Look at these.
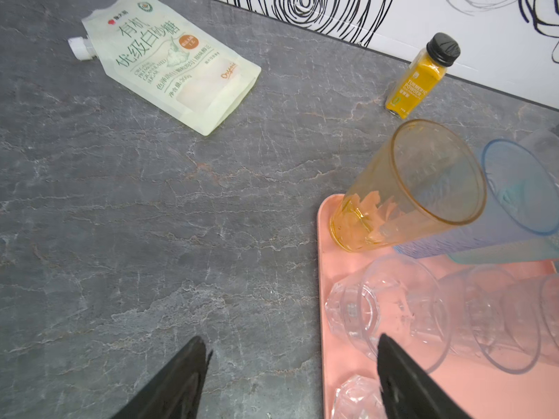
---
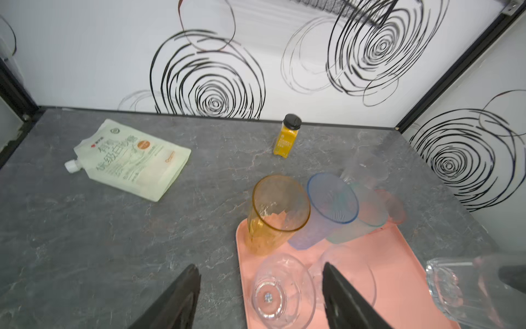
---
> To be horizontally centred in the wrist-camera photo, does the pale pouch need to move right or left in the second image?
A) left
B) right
B)
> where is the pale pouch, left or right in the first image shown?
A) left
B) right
A)
